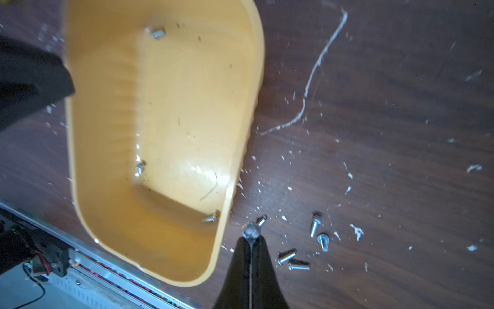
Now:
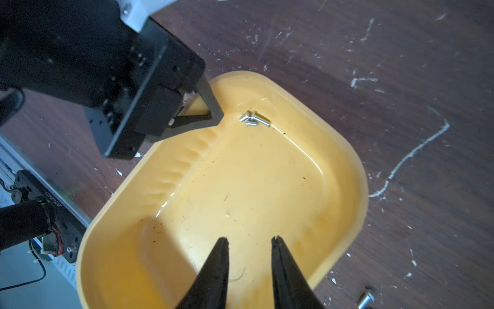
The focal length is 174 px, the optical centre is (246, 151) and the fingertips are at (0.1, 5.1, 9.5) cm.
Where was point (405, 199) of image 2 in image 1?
[325, 113]
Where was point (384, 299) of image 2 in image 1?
[333, 220]
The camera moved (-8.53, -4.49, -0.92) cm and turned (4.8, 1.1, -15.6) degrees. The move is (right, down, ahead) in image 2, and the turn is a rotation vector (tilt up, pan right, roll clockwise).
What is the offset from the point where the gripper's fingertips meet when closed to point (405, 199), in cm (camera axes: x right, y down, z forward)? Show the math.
Same point in image 1: (325, 113)
Lens distortion: small
Without the rotation = (325, 113) rotated by (-4.8, -1.1, 15.6) degrees = (326, 150)
Parallax in x = 326 - 405 = -79 px
Pixels from centre = 326 - 246 = 80 px
Depth = (focal length · move right - pixels from centre · move ahead) / parallax = (174 · (-8.53) - 80 · (-0.92)) / (-79) = (-1484.22 - (-73.6)) / (-79) = -1410.62 / (-79) = 17.9 cm
Right of the camera ≈ 16.4 cm
Down from the camera ≈ 4.6 cm
Offset = (right, down, depth) - fingertips = (16.4, 4.6, 17.9) - (0.1, 5.1, 9.5) = (16.3, -0.5, 8.4) cm
Between the fingers? no
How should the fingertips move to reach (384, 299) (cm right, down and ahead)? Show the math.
Same point in image 1: (333, 220)
Lens distortion: small
Without the rotation = (333, 220) rotated by (-4.8, -1.1, 15.6) degrees = (308, 258)
Parallax in x = 308 - 384 = -76 px
Pixels from centre = 308 - 246 = 62 px
Depth = (focal length · move right - pixels from centre · move ahead) / parallax = (174 · (-8.53) - 62 · (-0.92)) / (-76) = (-1484.22 - (-57.04)) / (-76) = -1427.18 / (-76) = 18.8 cm
Right of the camera ≈ 15.0 cm
Down from the camera ≈ 15.0 cm
Offset = (right, down, depth) - fingertips = (15.0, 15.0, 18.8) - (0.1, 5.1, 9.5) = (14.9, 9.9, 9.3) cm
Between the fingers? no
